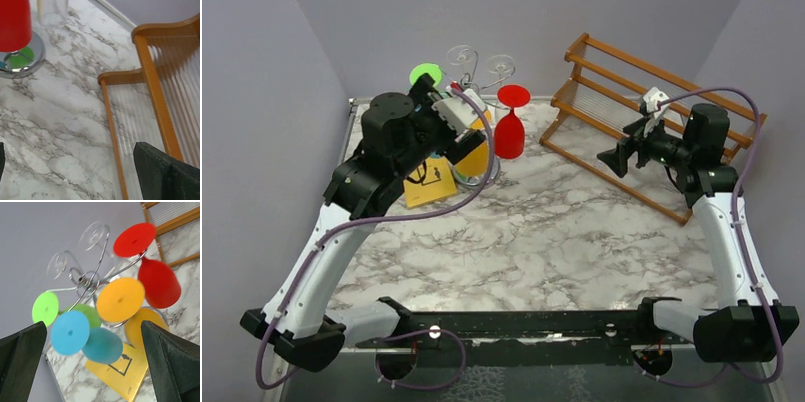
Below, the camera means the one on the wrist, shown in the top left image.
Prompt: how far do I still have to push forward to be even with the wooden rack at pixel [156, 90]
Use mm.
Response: about 163 mm

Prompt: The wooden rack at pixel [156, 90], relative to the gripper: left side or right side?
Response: right

